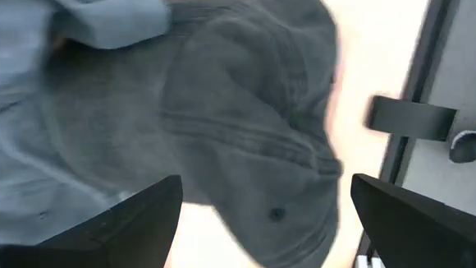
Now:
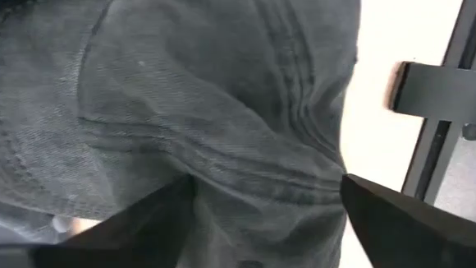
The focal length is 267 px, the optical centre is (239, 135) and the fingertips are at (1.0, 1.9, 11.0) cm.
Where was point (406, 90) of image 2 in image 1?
[378, 115]
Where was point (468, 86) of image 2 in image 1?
[418, 113]
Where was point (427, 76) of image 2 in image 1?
[392, 106]
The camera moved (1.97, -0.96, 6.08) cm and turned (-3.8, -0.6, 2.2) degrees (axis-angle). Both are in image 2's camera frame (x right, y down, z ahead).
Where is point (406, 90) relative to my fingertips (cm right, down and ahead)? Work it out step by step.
Match in image 1: (378, 115)
Lens distortion: small
Without the rotation = (378, 115) rotated by (3.8, 0.6, -2.2) degrees = (381, 91)
Shift in x = 381 - 406 = -25 px
Pixels from centre = 381 - 239 = 142 px
Depth = (focal length * move right - pixels from centre * move ahead) / shift = (267 * 1.97 - 142 * 6.08) / (-25) = (525.99 - 863.36) / (-25) = -337.37 / (-25) = 13.5 cm
Right of the camera ≈ 8.6 cm
Down from the camera ≈ -2.3 cm
Offset = (right, down, depth) - fingertips = (8.6, -2.3, 13.5) - (1.0, 1.9, 11.0) = (7.6, -4.2, 2.5) cm
Between the fingers? no
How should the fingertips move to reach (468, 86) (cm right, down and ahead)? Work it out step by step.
Match in image 1: (418, 113)
Lens distortion: small
Without the rotation = (418, 113) rotated by (3.8, 0.6, -2.2) degrees = (422, 88)
Shift in x = 422 - 468 = -46 px
Pixels from centre = 422 - 239 = 183 px
Depth = (focal length * move right - pixels from centre * move ahead) / shift = (267 * 1.97 - 183 * 6.08) / (-46) = (525.99 - 1112.64) / (-46) = -586.65 / (-46) = 12.8 cm
Right of the camera ≈ 11.2 cm
Down from the camera ≈ -2.4 cm
Offset = (right, down, depth) - fingertips = (11.2, -2.4, 12.8) - (1.0, 1.9, 11.0) = (10.2, -4.3, 1.8) cm
Between the fingers? no
